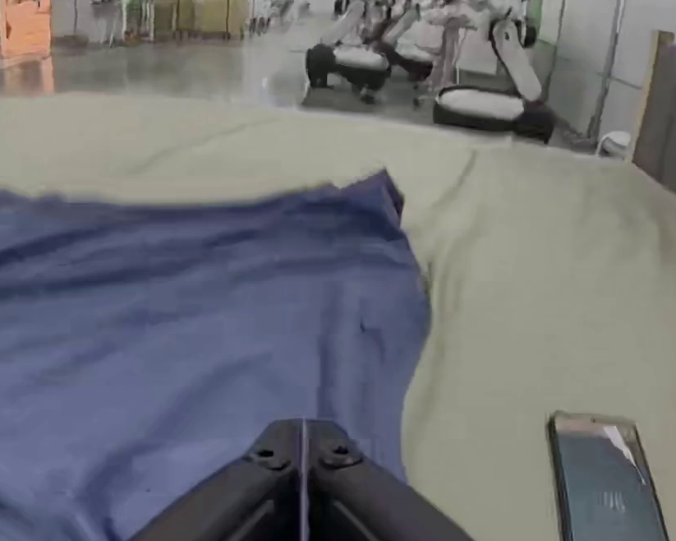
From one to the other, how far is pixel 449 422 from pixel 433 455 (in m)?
0.035

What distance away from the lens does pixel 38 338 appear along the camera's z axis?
326 mm

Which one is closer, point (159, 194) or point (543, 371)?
point (543, 371)

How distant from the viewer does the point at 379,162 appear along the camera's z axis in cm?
81.2

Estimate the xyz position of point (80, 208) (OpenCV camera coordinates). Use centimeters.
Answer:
(-32.2, -7.4, 52.3)

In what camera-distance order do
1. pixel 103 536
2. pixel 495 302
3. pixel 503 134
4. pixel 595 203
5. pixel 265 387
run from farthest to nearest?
pixel 503 134, pixel 595 203, pixel 495 302, pixel 265 387, pixel 103 536

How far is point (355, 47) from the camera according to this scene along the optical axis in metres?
3.693

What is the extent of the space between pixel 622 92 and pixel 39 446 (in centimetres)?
346.7

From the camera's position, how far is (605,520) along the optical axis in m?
0.249

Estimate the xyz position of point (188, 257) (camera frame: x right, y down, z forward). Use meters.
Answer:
(-0.149, -0.011, 0.450)

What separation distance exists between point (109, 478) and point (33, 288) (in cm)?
22.6

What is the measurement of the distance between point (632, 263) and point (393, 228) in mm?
355

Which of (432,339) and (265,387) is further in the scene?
(432,339)

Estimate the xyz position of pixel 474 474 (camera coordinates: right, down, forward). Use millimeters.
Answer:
(91, 136, 285)

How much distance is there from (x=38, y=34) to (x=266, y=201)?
25.636ft

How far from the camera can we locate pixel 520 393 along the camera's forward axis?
352mm

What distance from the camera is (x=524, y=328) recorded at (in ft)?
1.402

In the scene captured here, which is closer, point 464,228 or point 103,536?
point 103,536

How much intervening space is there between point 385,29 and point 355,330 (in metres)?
4.962

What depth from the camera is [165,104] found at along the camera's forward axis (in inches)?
41.80

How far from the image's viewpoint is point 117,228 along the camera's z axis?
48.5 centimetres

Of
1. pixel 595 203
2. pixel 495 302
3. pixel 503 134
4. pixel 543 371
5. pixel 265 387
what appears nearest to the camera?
pixel 265 387

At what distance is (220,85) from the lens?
3908 millimetres
